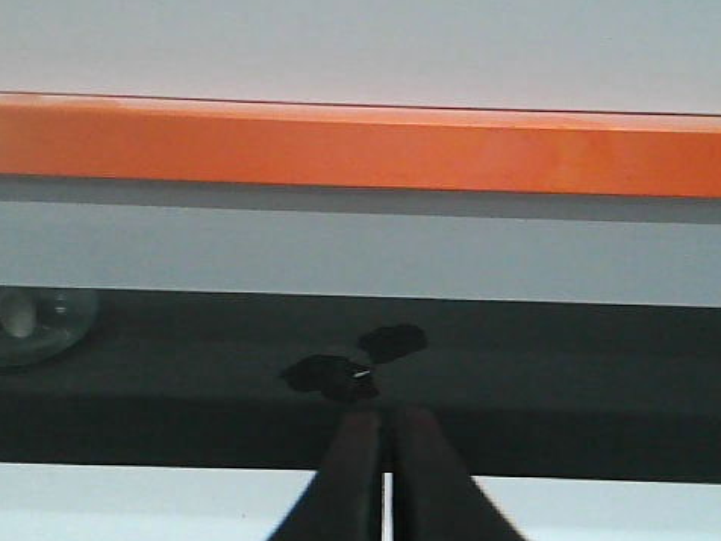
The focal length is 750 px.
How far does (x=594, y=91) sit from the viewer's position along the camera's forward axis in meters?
0.227

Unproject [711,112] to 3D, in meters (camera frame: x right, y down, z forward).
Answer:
(0.107, -0.048, 0.228)

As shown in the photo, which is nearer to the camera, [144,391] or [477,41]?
[477,41]

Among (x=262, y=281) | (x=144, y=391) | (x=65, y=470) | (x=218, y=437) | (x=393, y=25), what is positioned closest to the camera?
(x=393, y=25)

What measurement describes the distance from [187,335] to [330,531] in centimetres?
36.9

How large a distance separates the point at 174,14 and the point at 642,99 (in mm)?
143

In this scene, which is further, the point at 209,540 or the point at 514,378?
the point at 514,378

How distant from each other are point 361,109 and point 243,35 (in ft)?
0.136

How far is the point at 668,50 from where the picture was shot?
0.732 feet

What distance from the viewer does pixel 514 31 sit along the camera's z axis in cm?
22.3

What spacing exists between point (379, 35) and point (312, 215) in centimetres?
5.9

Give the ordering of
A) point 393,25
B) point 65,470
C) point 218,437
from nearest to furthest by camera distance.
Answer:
point 393,25
point 65,470
point 218,437

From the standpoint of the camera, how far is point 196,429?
1.119 ft

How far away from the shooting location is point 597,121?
21.7 centimetres

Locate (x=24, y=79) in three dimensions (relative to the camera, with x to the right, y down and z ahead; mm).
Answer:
(-102, -58, 233)

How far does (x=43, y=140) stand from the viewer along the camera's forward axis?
21.7 centimetres

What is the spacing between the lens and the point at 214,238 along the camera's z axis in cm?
24.5

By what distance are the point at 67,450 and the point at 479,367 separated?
20.8 cm

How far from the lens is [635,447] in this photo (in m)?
0.338

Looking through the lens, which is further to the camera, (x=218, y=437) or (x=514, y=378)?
(x=514, y=378)

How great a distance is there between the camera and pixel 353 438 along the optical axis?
0.346 feet

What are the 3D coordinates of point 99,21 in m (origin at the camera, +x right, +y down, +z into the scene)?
(-0.077, -0.073, 0.226)

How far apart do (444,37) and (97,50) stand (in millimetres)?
104
